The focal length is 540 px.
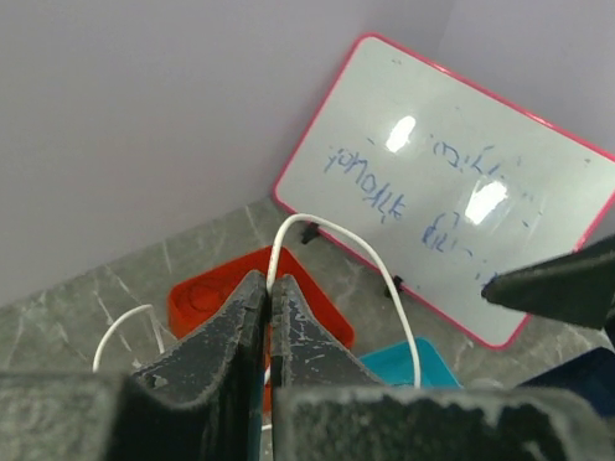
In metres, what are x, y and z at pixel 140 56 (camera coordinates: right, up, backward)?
(-0.185, 0.193, -0.582)

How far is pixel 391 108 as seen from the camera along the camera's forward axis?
78.9cm

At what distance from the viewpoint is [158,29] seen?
22.55 inches

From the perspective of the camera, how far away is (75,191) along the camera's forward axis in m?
0.643

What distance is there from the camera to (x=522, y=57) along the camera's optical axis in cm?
82.9

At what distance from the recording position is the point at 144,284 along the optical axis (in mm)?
743

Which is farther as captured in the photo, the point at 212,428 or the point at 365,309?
the point at 365,309

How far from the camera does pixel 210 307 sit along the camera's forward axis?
0.730 meters

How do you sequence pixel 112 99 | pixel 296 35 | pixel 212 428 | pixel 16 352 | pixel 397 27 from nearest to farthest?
pixel 212 428 → pixel 112 99 → pixel 16 352 → pixel 296 35 → pixel 397 27

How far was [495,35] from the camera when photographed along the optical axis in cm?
84.7

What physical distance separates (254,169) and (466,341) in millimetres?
408

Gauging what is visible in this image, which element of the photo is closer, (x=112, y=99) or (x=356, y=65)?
(x=112, y=99)

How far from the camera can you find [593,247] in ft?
0.721

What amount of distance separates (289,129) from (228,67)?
0.182 meters

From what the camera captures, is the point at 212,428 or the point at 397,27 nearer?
the point at 212,428

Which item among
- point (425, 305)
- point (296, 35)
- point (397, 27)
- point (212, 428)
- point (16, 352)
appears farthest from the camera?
point (397, 27)

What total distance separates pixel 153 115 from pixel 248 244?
0.261 metres

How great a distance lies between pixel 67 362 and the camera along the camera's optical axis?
64.9 centimetres

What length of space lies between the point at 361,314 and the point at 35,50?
526 millimetres

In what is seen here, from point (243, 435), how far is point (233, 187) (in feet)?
2.545

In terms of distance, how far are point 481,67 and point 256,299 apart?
0.873m

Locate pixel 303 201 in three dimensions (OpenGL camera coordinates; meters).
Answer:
(-0.007, 0.046, -0.842)

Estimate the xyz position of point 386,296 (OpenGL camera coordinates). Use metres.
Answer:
(0.117, -0.099, -0.808)
